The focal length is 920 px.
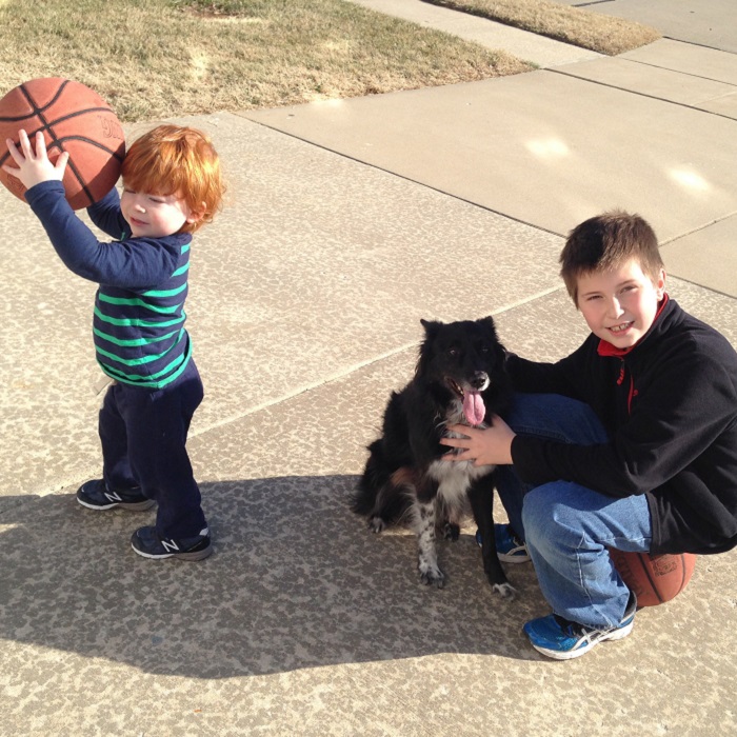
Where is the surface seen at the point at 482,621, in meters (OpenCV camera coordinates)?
(0.39, 0.86, 3.11)

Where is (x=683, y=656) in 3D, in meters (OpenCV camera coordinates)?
(1.03, 0.94, 2.99)

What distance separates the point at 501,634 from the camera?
305 centimetres

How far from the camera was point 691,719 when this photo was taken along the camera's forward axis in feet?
9.01

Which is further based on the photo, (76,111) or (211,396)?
(211,396)

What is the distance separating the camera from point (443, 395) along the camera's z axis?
3.17m

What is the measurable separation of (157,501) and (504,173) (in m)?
4.78

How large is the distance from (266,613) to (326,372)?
165 centimetres

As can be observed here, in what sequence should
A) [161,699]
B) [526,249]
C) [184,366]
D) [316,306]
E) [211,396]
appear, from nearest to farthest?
[161,699] < [184,366] < [211,396] < [316,306] < [526,249]

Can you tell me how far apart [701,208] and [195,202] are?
5.07 metres

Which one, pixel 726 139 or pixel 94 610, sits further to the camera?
pixel 726 139

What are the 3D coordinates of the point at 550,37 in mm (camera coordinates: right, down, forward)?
(2277, -4151, 11500)

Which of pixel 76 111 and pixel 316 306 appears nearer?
pixel 76 111

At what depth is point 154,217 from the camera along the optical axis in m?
2.81

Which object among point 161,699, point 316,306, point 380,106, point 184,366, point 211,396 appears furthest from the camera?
point 380,106

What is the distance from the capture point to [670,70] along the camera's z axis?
10.8 metres

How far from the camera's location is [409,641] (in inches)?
117

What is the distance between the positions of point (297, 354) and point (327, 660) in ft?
6.51

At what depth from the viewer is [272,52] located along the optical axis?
9.12 m

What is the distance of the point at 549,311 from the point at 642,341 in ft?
7.87

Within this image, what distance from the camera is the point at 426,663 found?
2885mm

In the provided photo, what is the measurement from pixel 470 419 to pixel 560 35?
975 centimetres

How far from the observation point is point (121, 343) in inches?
115
